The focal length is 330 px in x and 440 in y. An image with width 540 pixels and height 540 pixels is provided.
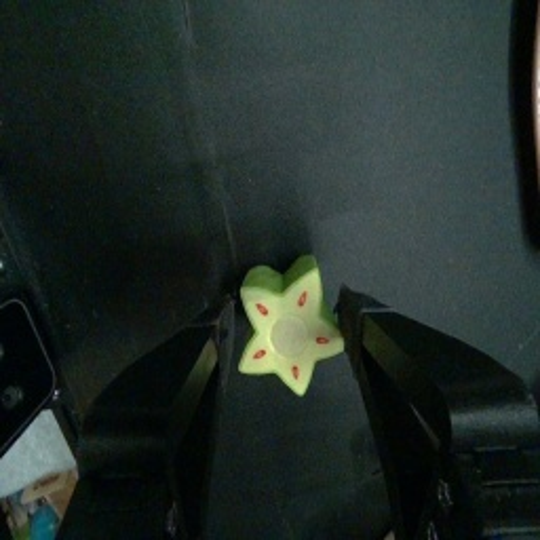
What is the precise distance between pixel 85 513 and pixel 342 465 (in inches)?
6.23

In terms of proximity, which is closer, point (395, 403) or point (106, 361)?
point (395, 403)

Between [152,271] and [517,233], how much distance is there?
176 millimetres

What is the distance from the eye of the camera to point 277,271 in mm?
155

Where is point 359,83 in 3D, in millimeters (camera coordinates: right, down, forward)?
(36, -58, 137)

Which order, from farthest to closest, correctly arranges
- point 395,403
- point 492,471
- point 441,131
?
point 441,131 > point 395,403 > point 492,471

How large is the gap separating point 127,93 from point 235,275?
72 mm

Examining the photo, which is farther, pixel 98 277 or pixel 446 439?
pixel 98 277

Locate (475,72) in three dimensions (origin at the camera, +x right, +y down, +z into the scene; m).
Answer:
(0.087, -0.062, 0.139)

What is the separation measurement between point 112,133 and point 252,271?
7.2 cm

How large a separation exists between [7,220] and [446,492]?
175mm

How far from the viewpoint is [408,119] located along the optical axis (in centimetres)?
14.2

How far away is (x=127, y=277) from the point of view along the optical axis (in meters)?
0.151

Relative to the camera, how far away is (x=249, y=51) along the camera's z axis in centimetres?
13.1

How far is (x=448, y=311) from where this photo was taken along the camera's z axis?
16.9cm

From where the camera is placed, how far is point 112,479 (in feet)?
0.228

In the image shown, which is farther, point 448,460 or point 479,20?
point 479,20

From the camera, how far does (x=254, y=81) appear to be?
13.4cm

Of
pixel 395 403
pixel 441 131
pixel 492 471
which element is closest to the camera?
pixel 492 471

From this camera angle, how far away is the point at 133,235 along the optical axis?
14.6cm

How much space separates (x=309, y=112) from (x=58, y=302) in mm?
130

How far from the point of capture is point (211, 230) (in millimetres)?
148

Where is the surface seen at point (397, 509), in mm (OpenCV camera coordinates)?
(39, 56, 102)
